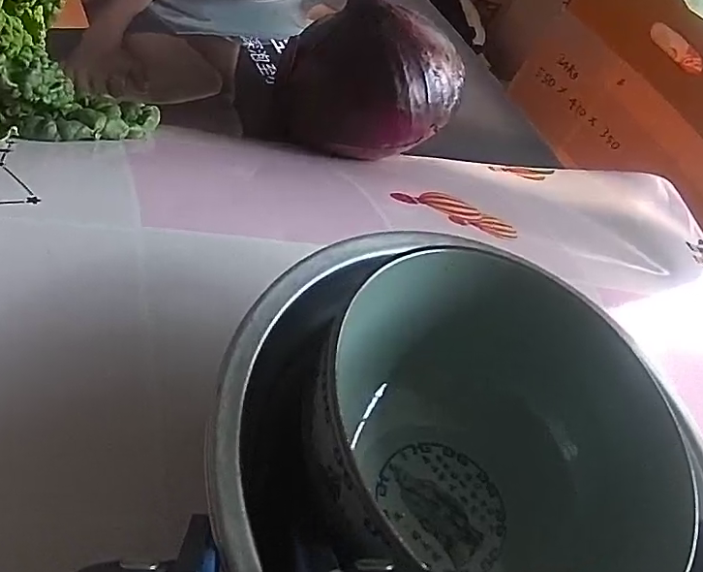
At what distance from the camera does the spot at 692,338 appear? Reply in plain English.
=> The distance from the camera to the spot at 692,338 comes out to 14.4 in.
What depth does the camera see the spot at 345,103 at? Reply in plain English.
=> Looking through the camera, the spot at 345,103 is about 13.7 in away.
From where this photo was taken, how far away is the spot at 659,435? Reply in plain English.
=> The range from the camera to the spot at 659,435 is 7.6 in.
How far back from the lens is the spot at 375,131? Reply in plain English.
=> The spot at 375,131 appears at a camera distance of 13.9 in.
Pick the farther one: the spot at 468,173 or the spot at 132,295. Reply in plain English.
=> Between the spot at 468,173 and the spot at 132,295, the object deeper in the scene is the spot at 468,173.
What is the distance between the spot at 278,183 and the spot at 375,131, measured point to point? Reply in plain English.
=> The straight-line distance between the spot at 278,183 and the spot at 375,131 is 2.9 in.
